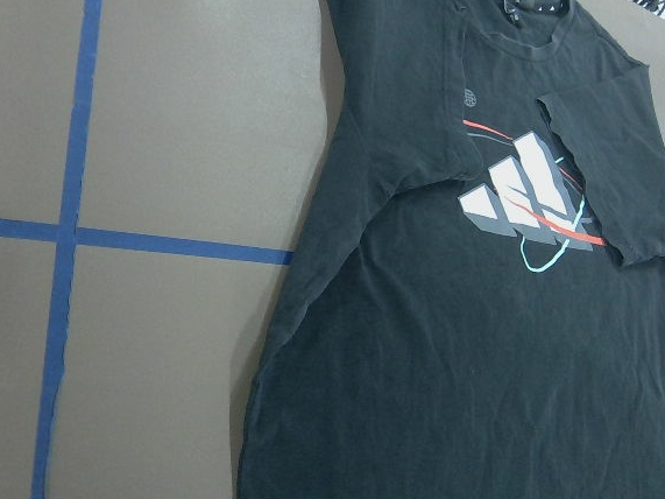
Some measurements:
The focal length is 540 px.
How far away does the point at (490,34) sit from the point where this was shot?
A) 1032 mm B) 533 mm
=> B
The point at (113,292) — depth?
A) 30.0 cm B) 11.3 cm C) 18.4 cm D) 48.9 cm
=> A
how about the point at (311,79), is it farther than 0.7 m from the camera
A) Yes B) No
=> B
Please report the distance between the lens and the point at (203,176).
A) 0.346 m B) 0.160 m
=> A
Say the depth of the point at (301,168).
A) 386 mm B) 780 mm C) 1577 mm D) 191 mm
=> A
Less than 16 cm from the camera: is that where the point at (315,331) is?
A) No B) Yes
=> A
